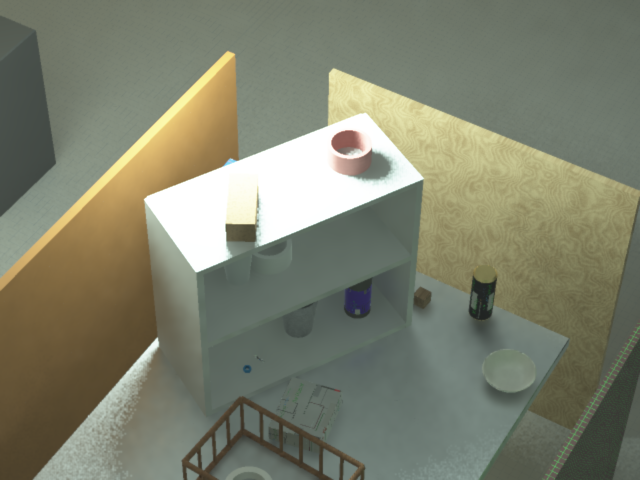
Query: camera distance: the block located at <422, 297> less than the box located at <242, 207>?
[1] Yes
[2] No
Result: 2
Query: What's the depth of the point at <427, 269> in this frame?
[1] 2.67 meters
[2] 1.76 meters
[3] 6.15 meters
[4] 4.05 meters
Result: 4
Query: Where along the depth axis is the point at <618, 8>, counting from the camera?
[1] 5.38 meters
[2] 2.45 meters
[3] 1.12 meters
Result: 1
